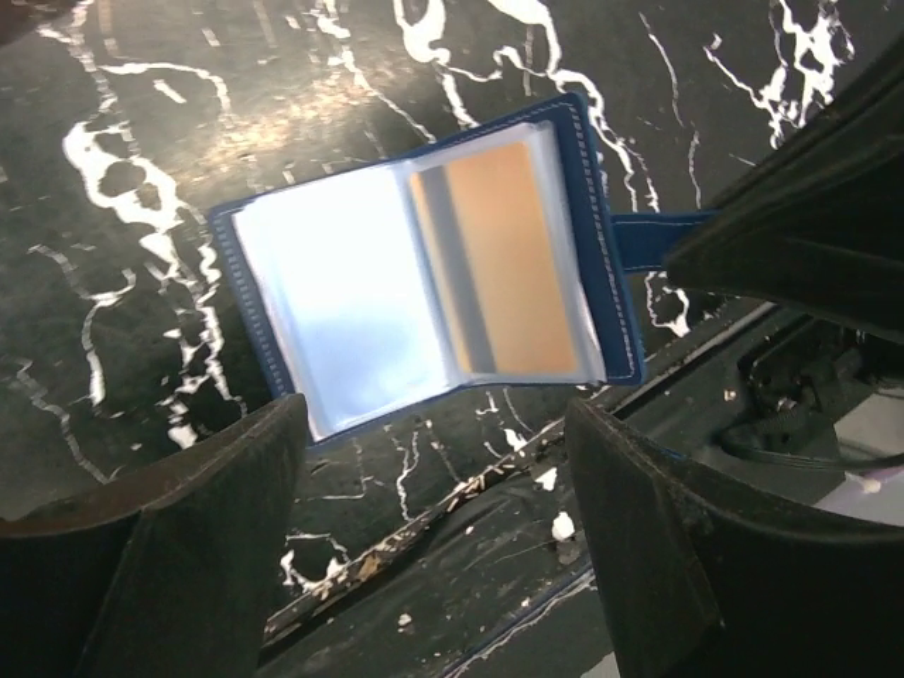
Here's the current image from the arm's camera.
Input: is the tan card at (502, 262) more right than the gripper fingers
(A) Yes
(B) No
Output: (A) Yes
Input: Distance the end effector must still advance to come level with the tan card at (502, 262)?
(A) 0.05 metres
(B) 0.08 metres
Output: (B) 0.08 metres
